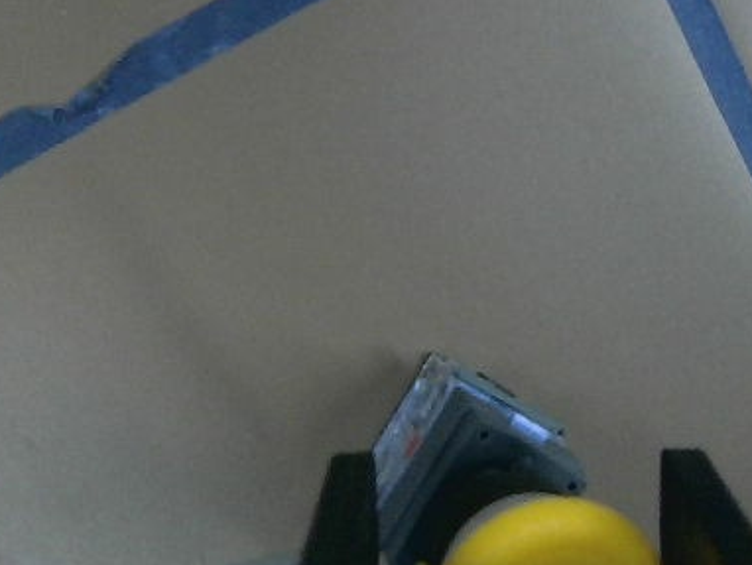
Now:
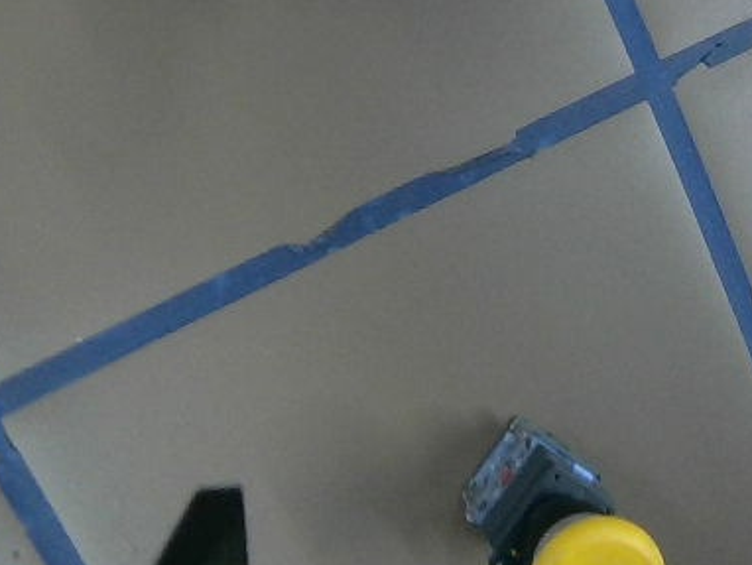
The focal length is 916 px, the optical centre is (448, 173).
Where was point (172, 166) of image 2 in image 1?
out of view
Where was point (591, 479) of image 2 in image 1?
[546, 436]
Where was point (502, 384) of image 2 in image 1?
[406, 306]
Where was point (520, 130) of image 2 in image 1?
out of view
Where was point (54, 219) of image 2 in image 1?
out of view
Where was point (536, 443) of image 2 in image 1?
[454, 389]
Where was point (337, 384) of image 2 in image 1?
[140, 324]
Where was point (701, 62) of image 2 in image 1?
out of view
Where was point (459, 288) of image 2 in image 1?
[322, 160]
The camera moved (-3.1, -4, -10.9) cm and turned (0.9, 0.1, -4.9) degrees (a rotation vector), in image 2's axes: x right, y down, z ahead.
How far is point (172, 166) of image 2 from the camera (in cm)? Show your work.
Same point in image 1: out of view, so can't triangulate
Depth by eye ≈ 28.1 cm
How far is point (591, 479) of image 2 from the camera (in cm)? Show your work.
Same point in image 1: (546, 436)
Lens distortion: small
Without the rotation = (546, 436) rotated by (-0.9, -0.1, 4.9) degrees = (521, 459)
Parallax in x = 521 − 591 = -70 px
Pixels from centre = 521 − 448 = 73 px
Depth = (focal length × move right − pixels from centre × move ahead) / parallax = (916 × (-3.1) − 73 × (-10.9)) / (-70) = (-2839.6 − (-795.7)) / (-70) = -2043.9 / (-70) = 29.2 cm
